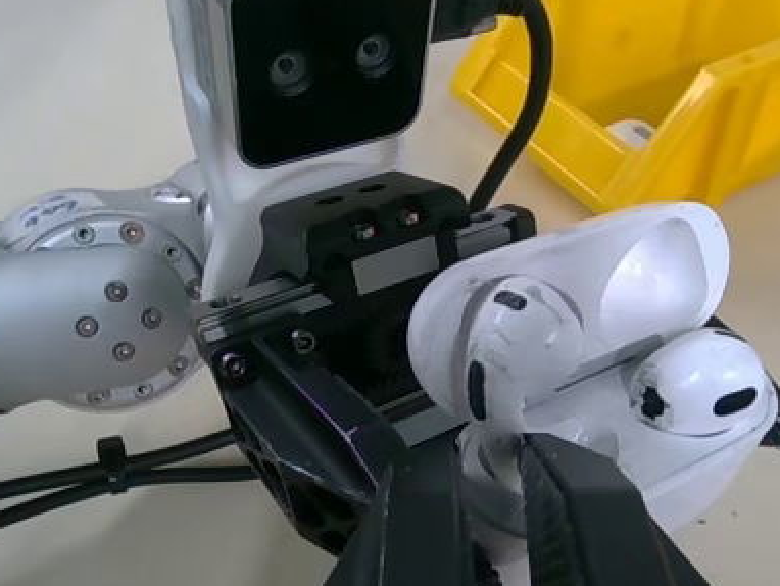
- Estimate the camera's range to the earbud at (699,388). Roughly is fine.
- around 12cm
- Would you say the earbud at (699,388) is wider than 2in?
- no
